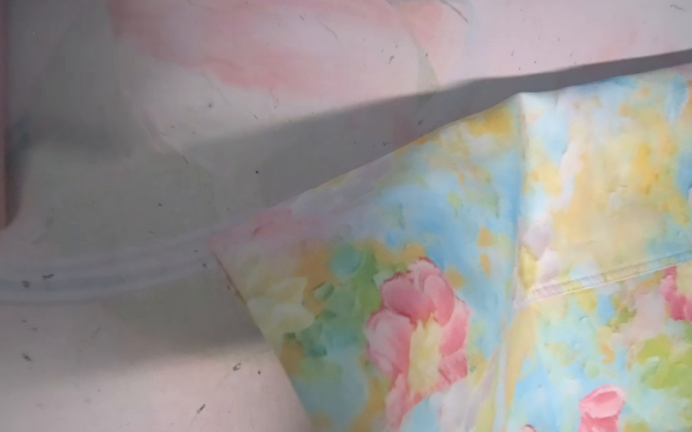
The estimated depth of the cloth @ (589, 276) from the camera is 0.178 meters.
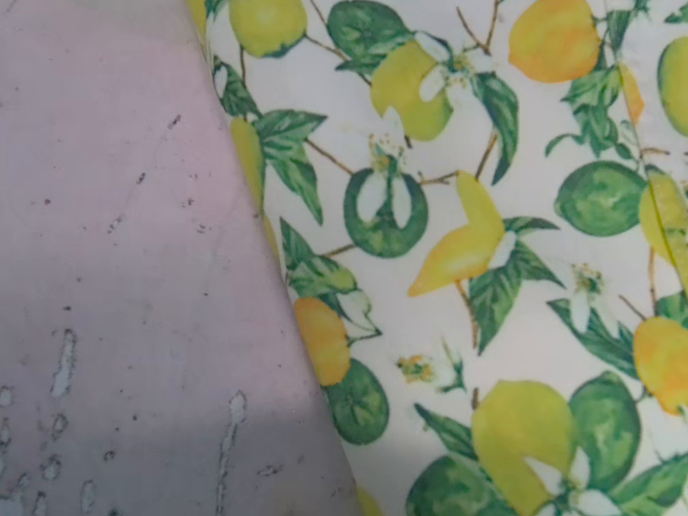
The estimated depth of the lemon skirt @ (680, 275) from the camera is 0.114 meters.
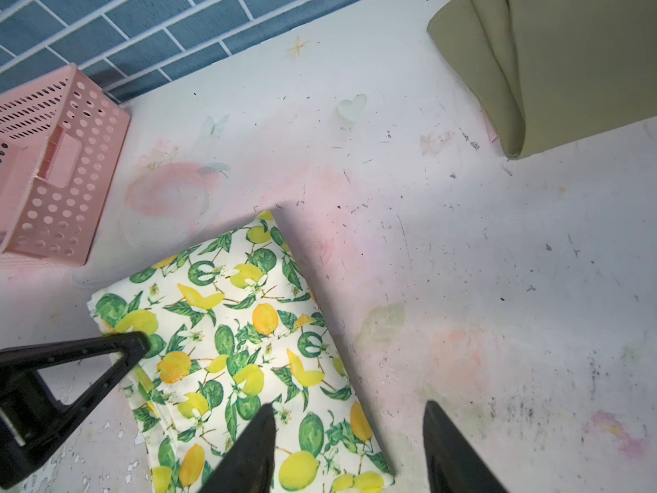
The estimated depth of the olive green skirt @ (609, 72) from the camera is 0.171 meters.
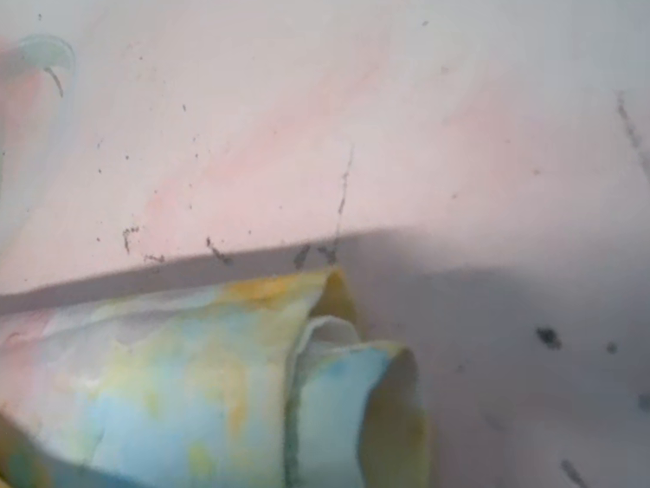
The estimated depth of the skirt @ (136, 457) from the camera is 0.099 meters.
